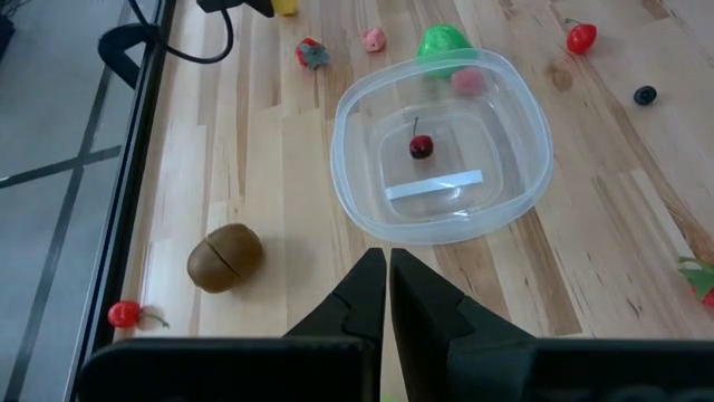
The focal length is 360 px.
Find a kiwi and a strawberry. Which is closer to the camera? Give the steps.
Kiwi: pixel (227, 256), depth ≈ 29.9 cm
Strawberry: pixel (310, 51), depth ≈ 42.2 cm
Depths: 29.9 < 42.2
Closer to the camera: kiwi
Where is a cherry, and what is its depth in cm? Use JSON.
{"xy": [420, 144], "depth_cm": 33.7}
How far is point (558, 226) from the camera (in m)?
0.289
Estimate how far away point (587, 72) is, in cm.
34.4
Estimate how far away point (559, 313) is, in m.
0.262
